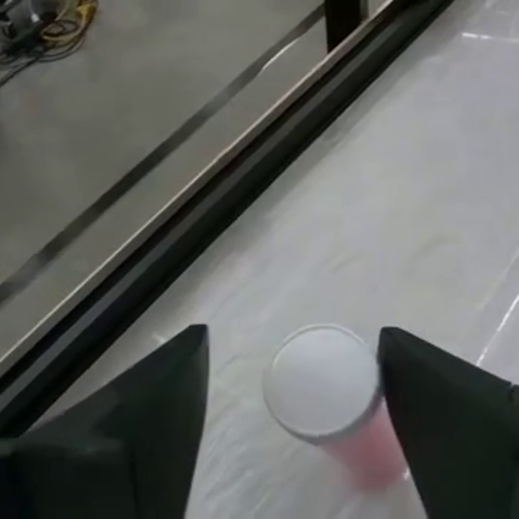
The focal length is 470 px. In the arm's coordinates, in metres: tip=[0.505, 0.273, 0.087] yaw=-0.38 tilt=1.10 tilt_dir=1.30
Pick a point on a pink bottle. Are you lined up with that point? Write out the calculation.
Pink bottle: at (329, 397)
Spot straight below the gripper: (298, 351)
Offset right in the image ≈ 0.006 m
Offset up in the image ≈ -0.013 m
Image right, in the arm's axes = (cos(yaw), sin(yaw)) = (cos(-0.38), sin(-0.38)) = (0.929, -0.371)
Image up, in the arm's axes = (-sin(yaw), cos(yaw)) = (0.371, 0.929)
Move = offset right × image right + offset up × image up = 0.006 × (0.929, -0.371) + (-0.013) × (0.371, 0.929) = (0.001, -0.014) m
Goal = tip + move = (0.505, 0.273) + (0.001, -0.014) = (0.506, 0.259) m
Length of the move = √(0.001² + (-0.014)²) = 0.014 m
Lined up (within 0.02 m)? 0.014 < 0.02, so yes
